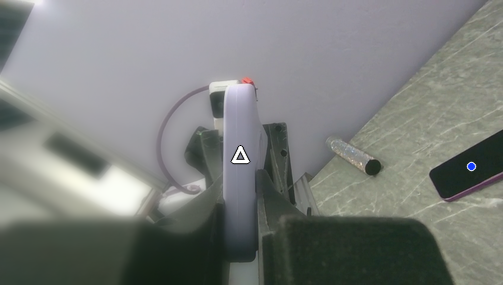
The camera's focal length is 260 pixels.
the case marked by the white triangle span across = 13 millimetres
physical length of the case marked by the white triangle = 71 millimetres
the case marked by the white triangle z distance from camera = 102 millimetres
